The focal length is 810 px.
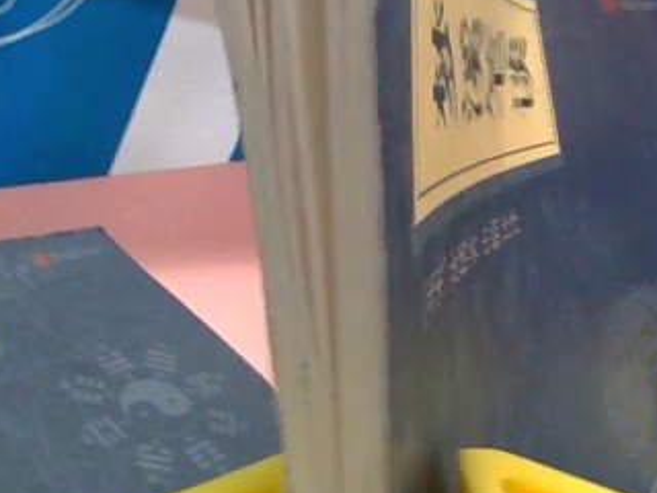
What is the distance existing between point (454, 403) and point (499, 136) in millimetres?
43

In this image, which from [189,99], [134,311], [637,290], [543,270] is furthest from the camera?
[189,99]

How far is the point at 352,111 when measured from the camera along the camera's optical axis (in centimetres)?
6.6

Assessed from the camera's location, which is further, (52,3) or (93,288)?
(52,3)

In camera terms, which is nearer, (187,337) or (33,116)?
(187,337)

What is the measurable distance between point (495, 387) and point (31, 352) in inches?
7.05

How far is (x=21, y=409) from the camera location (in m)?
0.23

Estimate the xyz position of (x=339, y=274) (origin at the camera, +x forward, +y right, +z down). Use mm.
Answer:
(68, 1, 2)

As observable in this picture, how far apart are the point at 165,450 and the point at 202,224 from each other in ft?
0.59

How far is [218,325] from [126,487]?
0.12 metres

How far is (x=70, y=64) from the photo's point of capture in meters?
0.60

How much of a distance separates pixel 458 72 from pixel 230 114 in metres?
0.66

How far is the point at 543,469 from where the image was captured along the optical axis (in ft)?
0.27

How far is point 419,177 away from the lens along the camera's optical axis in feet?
0.28

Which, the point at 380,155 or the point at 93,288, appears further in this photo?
the point at 93,288

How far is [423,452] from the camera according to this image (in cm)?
8.2

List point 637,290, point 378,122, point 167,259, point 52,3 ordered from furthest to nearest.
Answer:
point 52,3
point 167,259
point 637,290
point 378,122

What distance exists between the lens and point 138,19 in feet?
2.01

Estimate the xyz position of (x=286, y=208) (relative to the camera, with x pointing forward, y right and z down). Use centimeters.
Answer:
(6.7, -0.3, -0.3)

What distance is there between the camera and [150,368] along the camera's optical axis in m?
0.27

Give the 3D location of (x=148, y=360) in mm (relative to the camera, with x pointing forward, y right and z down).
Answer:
(273, -59, 37)

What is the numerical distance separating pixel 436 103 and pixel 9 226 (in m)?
0.28

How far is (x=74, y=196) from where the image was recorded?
37.7cm
